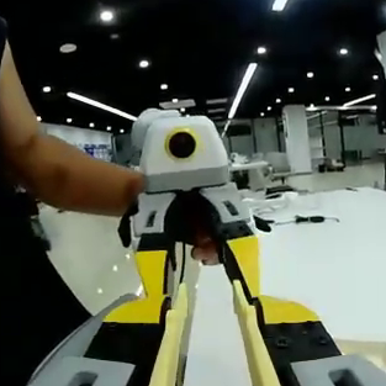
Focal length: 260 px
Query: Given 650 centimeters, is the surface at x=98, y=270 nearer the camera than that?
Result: yes
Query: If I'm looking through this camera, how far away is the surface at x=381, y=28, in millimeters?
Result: Roughly 2323 millimeters.
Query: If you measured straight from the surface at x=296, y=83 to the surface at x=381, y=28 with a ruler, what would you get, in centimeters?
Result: ~266.3 centimeters
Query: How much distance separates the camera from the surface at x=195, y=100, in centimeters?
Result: Its depth is about 574.3 centimeters.
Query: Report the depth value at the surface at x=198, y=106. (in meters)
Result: The surface at x=198, y=106 sits about 5.799 meters away.
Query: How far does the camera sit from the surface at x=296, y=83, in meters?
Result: I'd say 4.963 meters.
